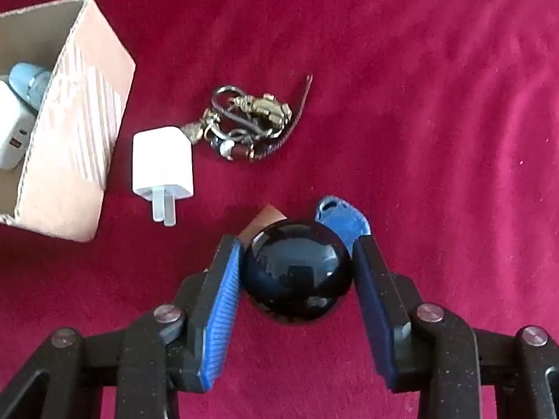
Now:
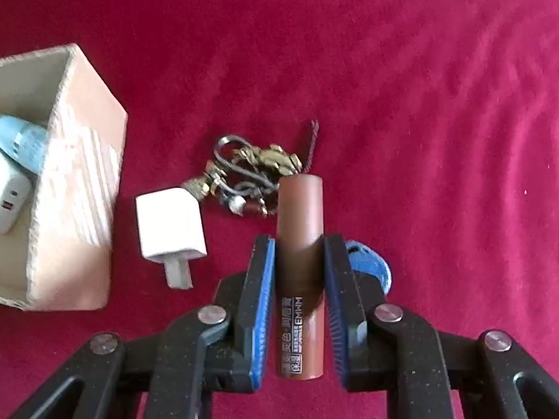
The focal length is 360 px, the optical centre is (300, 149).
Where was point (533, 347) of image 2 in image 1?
hidden
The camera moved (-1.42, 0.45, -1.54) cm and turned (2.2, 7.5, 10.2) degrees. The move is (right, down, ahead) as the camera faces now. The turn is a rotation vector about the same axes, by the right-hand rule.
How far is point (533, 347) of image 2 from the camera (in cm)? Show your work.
Same point in image 1: hidden, so can't triangulate
Depth by eye ~ 14.3 cm
